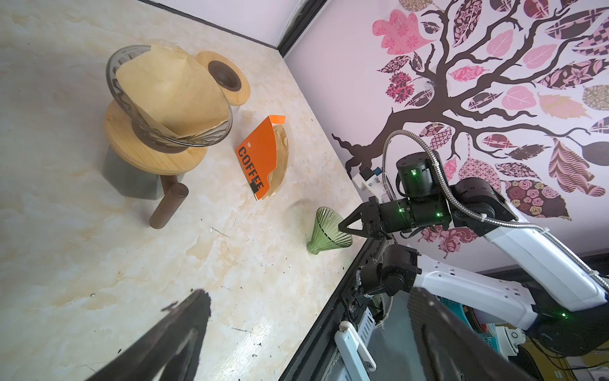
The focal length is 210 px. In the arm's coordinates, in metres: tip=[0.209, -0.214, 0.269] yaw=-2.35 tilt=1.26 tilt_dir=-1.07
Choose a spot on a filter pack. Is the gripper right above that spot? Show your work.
Filter pack: at (260, 158)
Going straight down, the gripper lands at: (157, 345)
Gap right in the picture ~ 0.057 m
Gap up in the picture ~ 0.274 m
Picture right, in the arm's axes = (cos(yaw), sin(yaw)) = (cos(-2.35), sin(-2.35)) = (-0.703, -0.711)
Picture up, in the arm's axes = (-sin(yaw), cos(yaw)) = (0.711, -0.703)
Move = gap right * picture right + gap up * picture up = 0.057 * (-0.703, -0.711) + 0.274 * (0.711, -0.703) = (0.155, -0.233) m
Goal = tip + move = (0.209, -0.214) + (0.155, -0.233) = (0.364, -0.447) m
Length of the move = sqrt(0.155**2 + (-0.233)**2) = 0.280 m
Lined up (within 0.02 m)? 0.280 >= 0.02, so no
